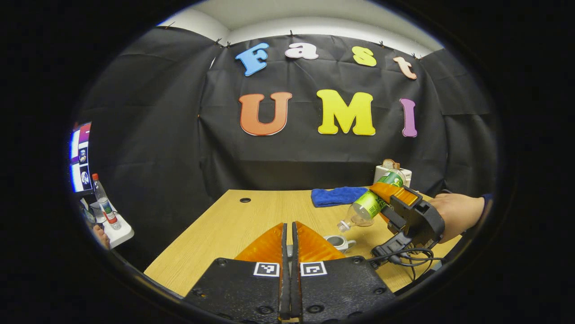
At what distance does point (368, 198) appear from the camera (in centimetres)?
23.2

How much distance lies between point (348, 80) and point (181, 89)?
0.992 meters

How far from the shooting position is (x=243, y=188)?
800 millimetres

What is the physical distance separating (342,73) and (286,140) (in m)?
0.608

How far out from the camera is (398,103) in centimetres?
63.6

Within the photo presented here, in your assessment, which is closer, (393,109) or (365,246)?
(365,246)

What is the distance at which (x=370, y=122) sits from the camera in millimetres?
683

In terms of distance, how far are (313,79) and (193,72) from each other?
0.779 meters

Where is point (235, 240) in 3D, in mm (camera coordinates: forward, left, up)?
(332, 142, -237)

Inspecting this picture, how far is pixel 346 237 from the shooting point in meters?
0.339

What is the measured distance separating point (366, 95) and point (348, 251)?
2.879 feet

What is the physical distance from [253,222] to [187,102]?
810 mm

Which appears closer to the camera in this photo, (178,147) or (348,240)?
(348,240)

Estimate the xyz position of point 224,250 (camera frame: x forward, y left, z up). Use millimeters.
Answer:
(277, 157, -245)

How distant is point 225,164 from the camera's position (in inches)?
30.79

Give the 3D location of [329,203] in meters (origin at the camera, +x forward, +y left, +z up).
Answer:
(0.563, -0.177, -0.180)

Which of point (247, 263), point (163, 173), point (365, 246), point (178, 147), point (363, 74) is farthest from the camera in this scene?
point (363, 74)

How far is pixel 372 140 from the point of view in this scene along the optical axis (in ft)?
2.279

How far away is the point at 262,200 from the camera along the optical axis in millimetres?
631

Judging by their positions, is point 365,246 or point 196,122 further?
point 196,122

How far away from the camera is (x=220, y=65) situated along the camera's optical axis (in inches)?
28.36

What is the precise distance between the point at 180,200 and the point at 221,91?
2.529 feet

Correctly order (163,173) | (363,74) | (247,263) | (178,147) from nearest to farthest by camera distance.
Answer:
(247,263) → (163,173) → (178,147) → (363,74)
